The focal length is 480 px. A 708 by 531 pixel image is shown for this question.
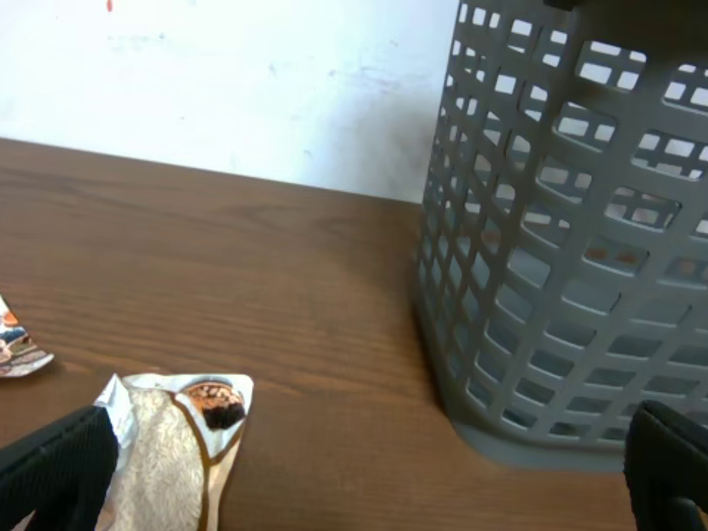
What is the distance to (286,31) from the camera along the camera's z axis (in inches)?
21.24

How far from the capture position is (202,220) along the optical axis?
19.42 inches

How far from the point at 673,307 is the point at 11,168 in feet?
1.964

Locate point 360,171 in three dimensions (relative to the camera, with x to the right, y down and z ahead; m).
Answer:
(0.008, -0.123, 0.631)

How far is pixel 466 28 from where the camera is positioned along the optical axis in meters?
0.311

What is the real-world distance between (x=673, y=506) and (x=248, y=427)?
25.0cm

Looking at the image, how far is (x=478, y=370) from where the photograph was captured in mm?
278

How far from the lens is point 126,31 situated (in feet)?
1.717

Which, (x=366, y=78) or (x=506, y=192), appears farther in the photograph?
(x=366, y=78)

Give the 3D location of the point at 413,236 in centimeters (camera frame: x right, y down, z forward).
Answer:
(7.0, -3.4, 56.9)

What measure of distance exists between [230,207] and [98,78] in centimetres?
22.1

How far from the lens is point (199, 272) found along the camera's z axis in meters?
0.417

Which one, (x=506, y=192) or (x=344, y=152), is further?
(x=344, y=152)

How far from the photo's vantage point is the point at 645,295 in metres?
0.210

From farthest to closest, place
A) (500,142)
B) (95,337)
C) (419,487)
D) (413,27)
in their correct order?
(413,27) → (95,337) → (419,487) → (500,142)

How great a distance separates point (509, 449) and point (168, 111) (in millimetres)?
517

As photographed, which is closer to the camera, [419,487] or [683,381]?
[683,381]

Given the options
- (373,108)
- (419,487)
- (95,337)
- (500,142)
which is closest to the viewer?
(500,142)

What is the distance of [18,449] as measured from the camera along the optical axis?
7.2cm

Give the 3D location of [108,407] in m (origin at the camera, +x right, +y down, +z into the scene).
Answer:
(-0.111, 0.064, 0.213)

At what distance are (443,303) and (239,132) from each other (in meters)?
0.379

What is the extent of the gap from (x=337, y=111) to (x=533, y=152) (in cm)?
41.3

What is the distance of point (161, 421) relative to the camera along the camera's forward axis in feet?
0.773
